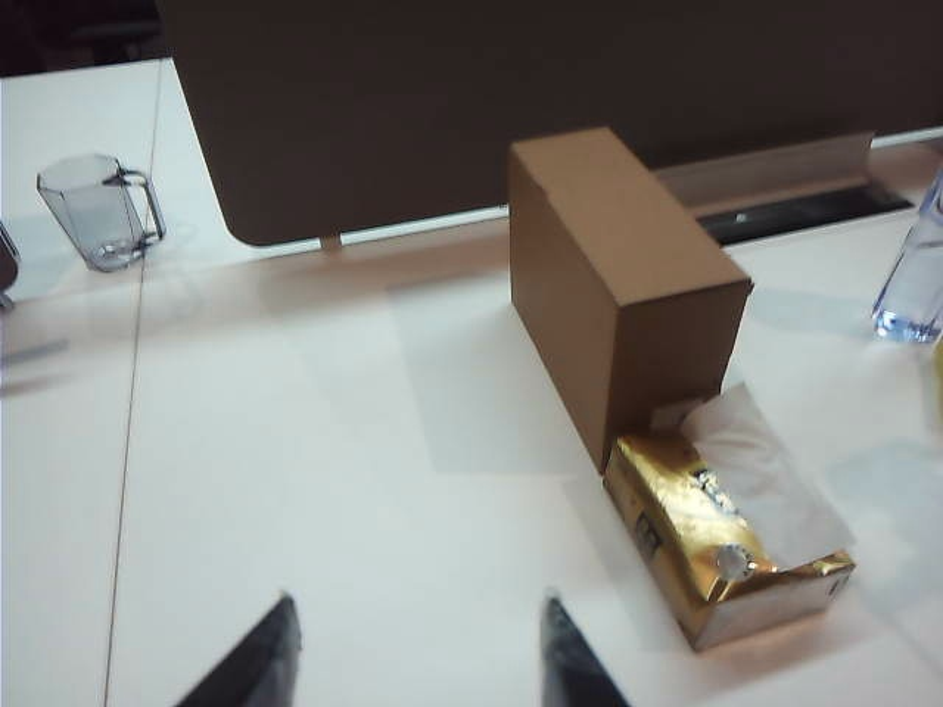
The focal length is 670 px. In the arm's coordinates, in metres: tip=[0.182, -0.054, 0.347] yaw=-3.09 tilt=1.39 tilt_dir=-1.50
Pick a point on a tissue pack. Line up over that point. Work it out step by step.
Tissue pack: pixel (725, 589)
Where the gripper would land: below the picture
Offset right in the picture: about 0.131 m
Offset up in the picture: about 0.169 m
Picture right, in the arm's axes = (cos(yaw), sin(yaw)) = (cos(-3.09), sin(-3.09)) = (-0.999, -0.052)
Picture up, in the arm's axes = (-sin(yaw), cos(yaw)) = (0.052, -0.999)
Move = offset right * picture right + offset up * picture up = 0.131 * (-0.999, -0.052) + 0.169 * (0.052, -0.999) = (-0.122, -0.176) m
Target = tip + move = (0.182, -0.054) + (-0.122, -0.176) = (0.060, -0.230) m
Distance to move = sqrt((-0.122)^2 + (-0.176)^2) = 0.214 m
Lined up before the move (within 0.02 m)? 0.214 >= 0.02, so no
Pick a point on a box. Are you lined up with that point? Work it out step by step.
Box: pixel (626, 295)
Where the gripper would land: below the picture
Offset right in the picture: about 0.084 m
Offset up in the picture: about 0.295 m
Picture right, in the arm's axes = (cos(yaw), sin(yaw)) = (cos(-3.09), sin(-3.09)) = (-0.999, -0.052)
Picture up, in the arm's axes = (-sin(yaw), cos(yaw)) = (0.052, -0.999)
Move = offset right * picture right + offset up * picture up = 0.084 * (-0.999, -0.052) + 0.295 * (0.052, -0.999) = (-0.069, -0.299) m
Target = tip + move = (0.182, -0.054) + (-0.069, -0.299) = (0.113, -0.353) m
Distance to move = sqrt((-0.069)^2 + (-0.299)^2) = 0.307 m
Lined up (within 0.02 m)? 0.307 >= 0.02, so no
